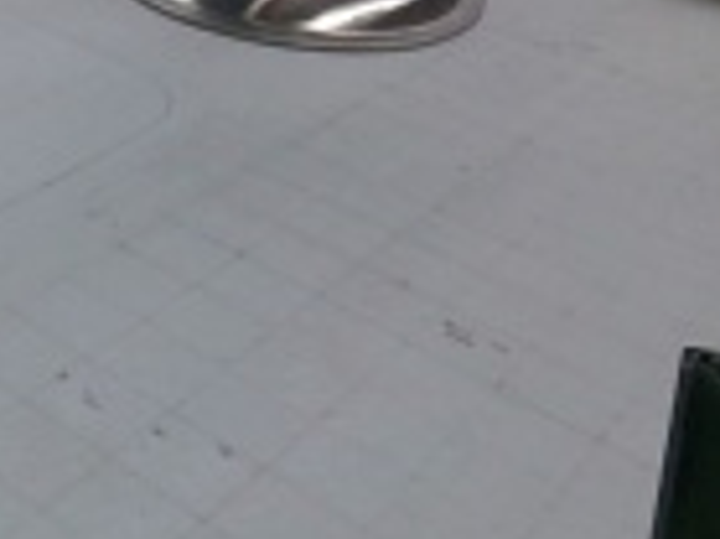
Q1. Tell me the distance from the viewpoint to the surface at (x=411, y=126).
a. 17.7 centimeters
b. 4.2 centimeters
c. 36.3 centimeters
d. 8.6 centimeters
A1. c

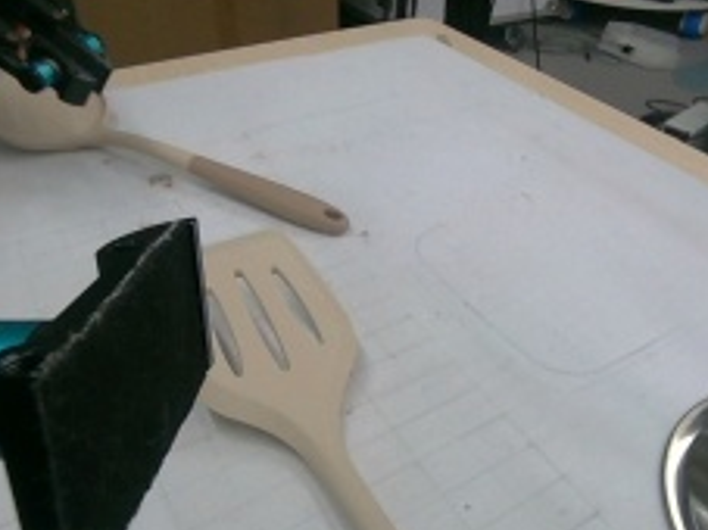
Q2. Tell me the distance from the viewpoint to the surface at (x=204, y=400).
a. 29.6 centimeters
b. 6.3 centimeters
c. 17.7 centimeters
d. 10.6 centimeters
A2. a

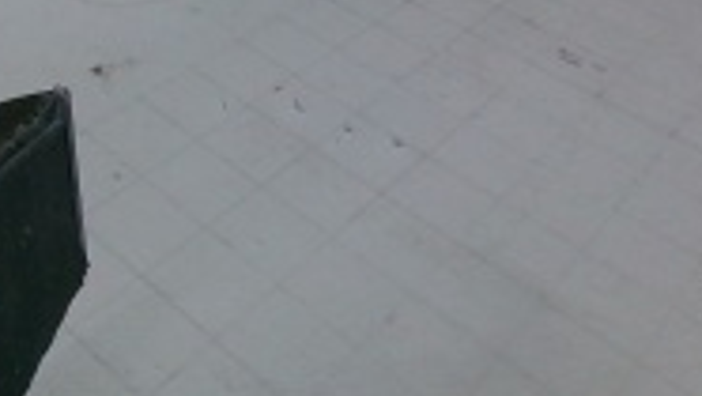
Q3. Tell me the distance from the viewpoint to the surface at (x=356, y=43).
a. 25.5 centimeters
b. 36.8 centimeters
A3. a

